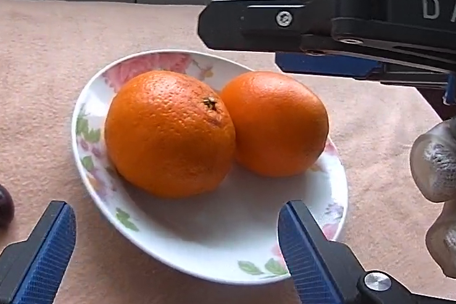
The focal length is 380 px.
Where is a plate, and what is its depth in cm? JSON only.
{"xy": [220, 237], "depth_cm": 20.2}
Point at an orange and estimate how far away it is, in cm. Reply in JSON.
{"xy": [169, 134], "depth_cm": 18.2}
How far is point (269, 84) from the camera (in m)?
0.229
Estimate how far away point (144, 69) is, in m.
0.266
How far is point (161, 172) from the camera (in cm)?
18.5
